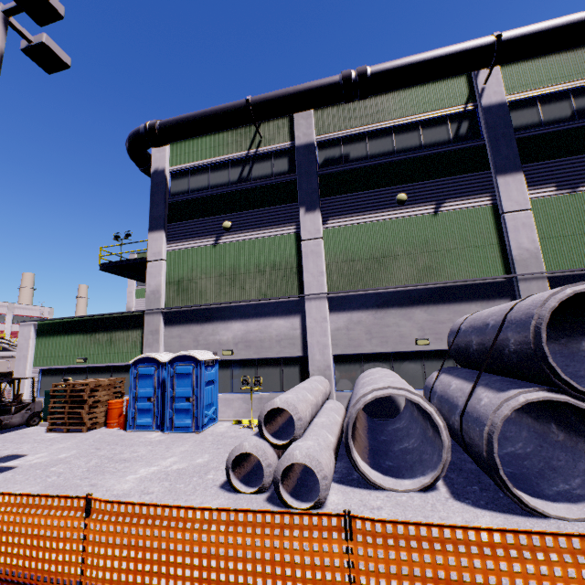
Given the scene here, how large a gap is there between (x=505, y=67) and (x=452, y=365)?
12820 millimetres

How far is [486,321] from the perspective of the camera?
7.30 meters

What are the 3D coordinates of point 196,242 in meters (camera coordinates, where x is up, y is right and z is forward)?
(2.49, -4.81, 14.60)

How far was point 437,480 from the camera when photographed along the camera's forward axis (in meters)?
5.67

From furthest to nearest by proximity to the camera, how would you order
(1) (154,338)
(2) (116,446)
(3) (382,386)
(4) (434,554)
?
(1) (154,338) > (2) (116,446) > (3) (382,386) > (4) (434,554)

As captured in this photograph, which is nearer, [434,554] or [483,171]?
[434,554]

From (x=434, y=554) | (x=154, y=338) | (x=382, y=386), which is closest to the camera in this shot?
(x=434, y=554)

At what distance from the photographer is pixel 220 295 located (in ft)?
45.2

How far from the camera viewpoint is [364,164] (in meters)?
13.2

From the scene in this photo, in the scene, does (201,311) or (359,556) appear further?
(201,311)

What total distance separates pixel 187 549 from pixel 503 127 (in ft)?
53.9

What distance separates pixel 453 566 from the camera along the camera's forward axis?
8.30 ft

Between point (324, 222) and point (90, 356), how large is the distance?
1344 cm

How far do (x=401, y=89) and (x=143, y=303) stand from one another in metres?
31.8

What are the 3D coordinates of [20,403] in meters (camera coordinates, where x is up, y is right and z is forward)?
(-4.99, -12.21, 13.13)

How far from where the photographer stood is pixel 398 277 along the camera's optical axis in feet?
39.4

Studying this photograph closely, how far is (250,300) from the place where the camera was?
1309 cm

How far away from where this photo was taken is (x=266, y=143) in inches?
577

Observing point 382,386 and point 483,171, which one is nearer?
point 382,386

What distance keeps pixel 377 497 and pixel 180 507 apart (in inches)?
157

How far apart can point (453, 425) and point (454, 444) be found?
2065 mm

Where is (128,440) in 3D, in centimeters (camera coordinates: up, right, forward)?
(-522, -581, 1035)

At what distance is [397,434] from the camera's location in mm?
8984
